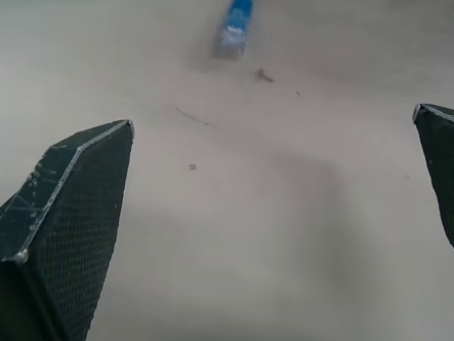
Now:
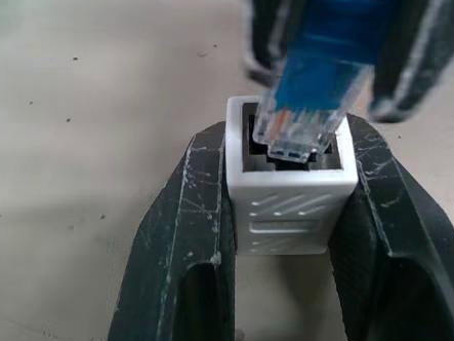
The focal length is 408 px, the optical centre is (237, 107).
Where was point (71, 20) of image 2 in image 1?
out of view
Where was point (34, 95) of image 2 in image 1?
[134, 29]
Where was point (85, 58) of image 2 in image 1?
[170, 17]
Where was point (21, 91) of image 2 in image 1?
[128, 25]
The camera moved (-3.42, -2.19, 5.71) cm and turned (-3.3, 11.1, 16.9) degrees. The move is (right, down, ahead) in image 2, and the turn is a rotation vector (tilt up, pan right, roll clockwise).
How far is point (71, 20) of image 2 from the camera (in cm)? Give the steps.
In image 1: out of view, so can't triangulate
Depth ≈ 12.9 cm
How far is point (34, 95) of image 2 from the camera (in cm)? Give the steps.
In image 1: (134, 29)
Lens distortion: small
Without the rotation = (134, 29) rotated by (3.3, -11.1, -16.9) degrees = (20, 46)
Disparity in y = 46 − 95 = -49 px
Pixels from centre = 46 − 107 = -61 px
Depth = (focal length × move down − pixels from centre × move ahead) ÷ disparity = (408 × (-2.19) − (-61) × 5.71) ÷ (-49) = (-893.52 − (-348.31)) ÷ (-49) = -545.21 ÷ (-49) = 11.1 cm
